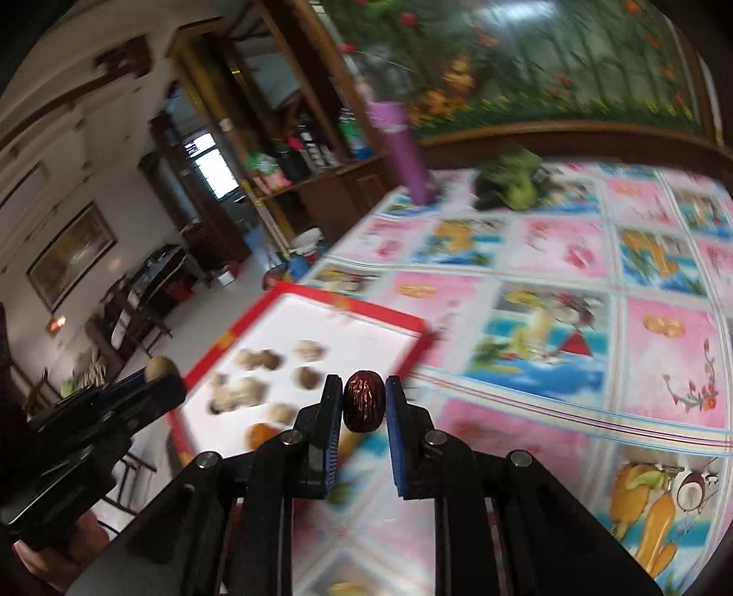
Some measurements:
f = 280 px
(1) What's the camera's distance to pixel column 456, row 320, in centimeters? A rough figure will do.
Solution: 27 centimeters
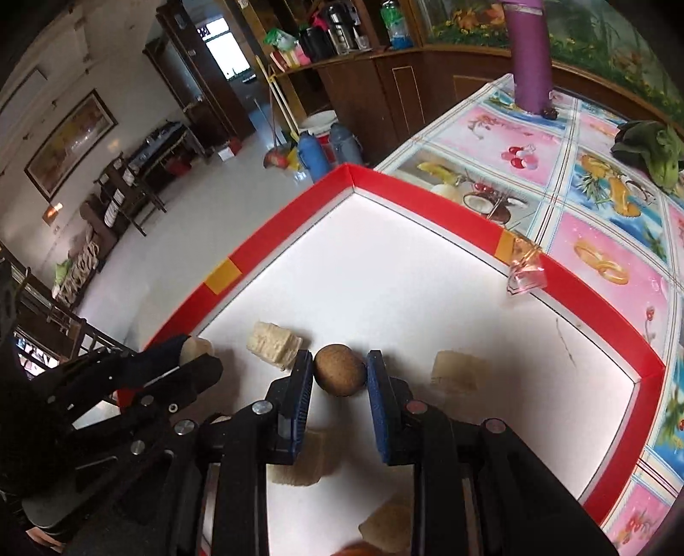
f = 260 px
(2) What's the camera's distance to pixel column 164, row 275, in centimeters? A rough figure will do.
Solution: 172 centimeters
